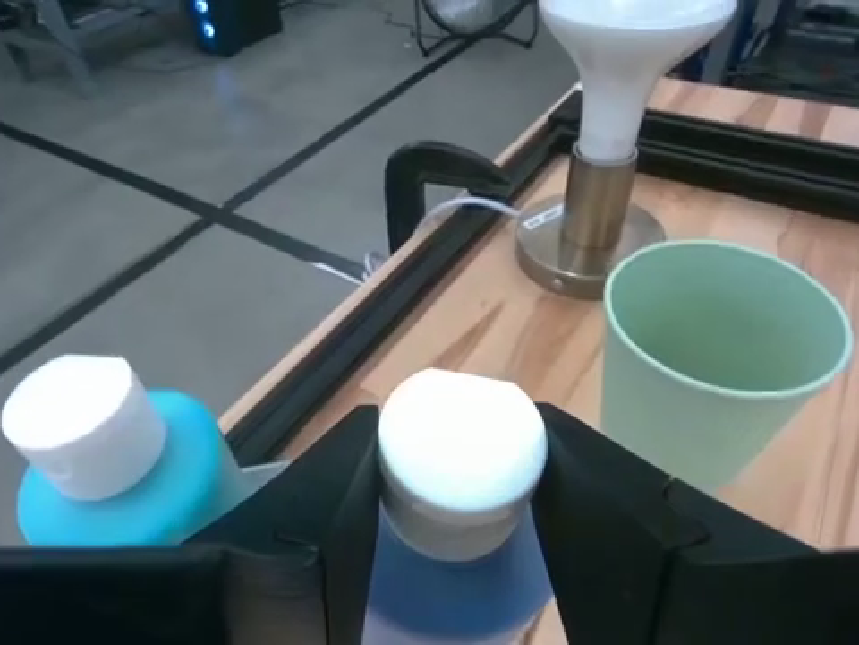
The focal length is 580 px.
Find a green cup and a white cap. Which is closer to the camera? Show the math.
Green cup: at (729, 325), depth ≈ 24.1 cm
White cap: at (462, 438), depth ≈ 8.9 cm
Comparison: 8.9 < 24.1
Closer: white cap
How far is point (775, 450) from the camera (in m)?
0.283
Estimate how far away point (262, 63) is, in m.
2.991
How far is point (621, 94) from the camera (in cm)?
30.2
